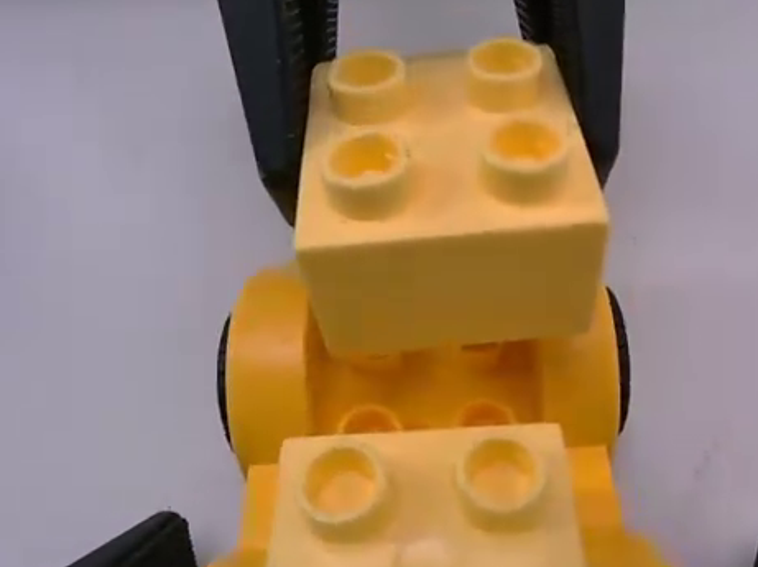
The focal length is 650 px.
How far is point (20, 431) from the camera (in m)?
0.119
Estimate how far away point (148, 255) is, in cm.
14.7
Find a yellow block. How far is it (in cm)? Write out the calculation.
Location: (446, 281)
Opposite edges: (298, 209), (597, 180)
Apparent span = sqrt((597 - 298)^2 + (209 - 180)^2) = 300 px
Actual span: about 3.2 cm
Distance from the camera = focal length * actual span / apparent span = 650 * 3.2 / 300 = 6.9 cm
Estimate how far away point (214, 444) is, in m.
0.117
